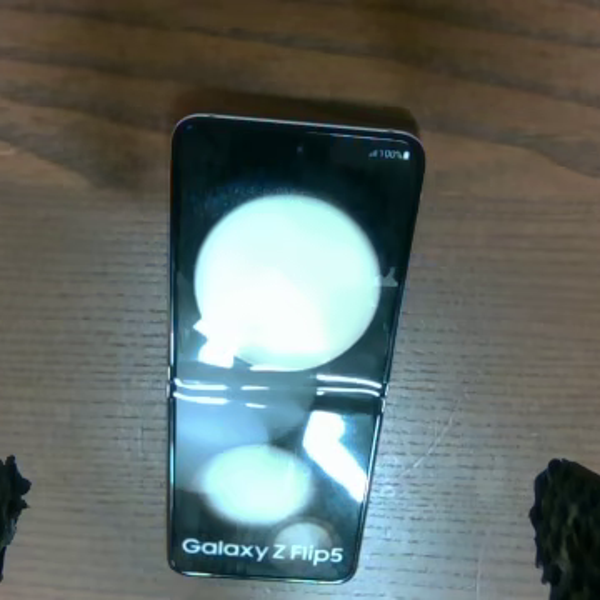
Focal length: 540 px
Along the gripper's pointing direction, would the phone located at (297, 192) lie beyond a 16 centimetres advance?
No.
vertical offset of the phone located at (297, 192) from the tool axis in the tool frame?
3.3 centimetres up.
